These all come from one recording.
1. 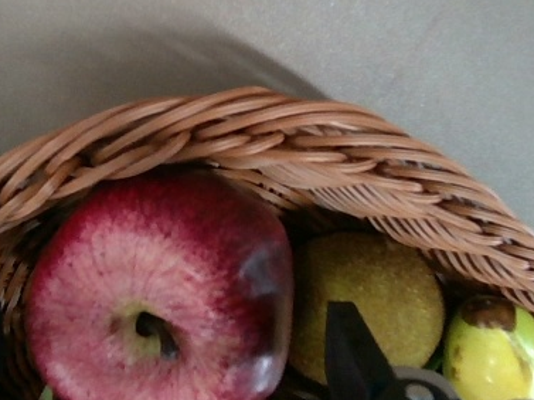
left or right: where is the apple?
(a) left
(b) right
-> (a)
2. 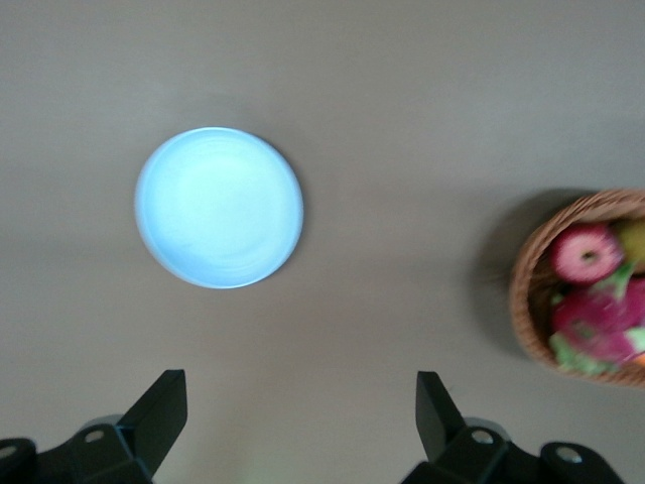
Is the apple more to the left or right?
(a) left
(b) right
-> (b)
